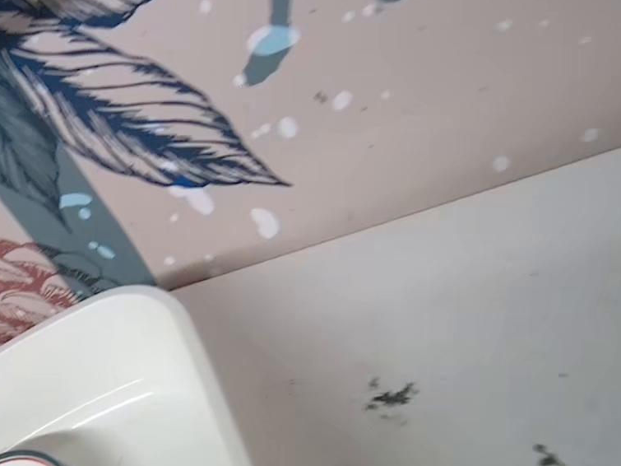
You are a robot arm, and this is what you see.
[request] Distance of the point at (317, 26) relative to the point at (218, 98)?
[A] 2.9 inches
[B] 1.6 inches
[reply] [A]
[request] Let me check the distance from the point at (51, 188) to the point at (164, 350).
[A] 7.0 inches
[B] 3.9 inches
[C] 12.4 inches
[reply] [A]
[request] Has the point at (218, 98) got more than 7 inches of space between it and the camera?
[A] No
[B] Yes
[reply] [B]
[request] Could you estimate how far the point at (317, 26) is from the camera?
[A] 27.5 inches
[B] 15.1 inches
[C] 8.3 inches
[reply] [B]
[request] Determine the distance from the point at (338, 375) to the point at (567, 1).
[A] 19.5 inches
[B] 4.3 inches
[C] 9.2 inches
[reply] [C]
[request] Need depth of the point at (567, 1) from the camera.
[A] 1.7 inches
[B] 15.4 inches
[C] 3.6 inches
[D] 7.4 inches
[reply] [B]
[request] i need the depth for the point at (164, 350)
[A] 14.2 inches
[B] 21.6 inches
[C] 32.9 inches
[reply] [A]
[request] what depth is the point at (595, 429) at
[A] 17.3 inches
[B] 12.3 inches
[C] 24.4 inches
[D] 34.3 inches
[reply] [B]
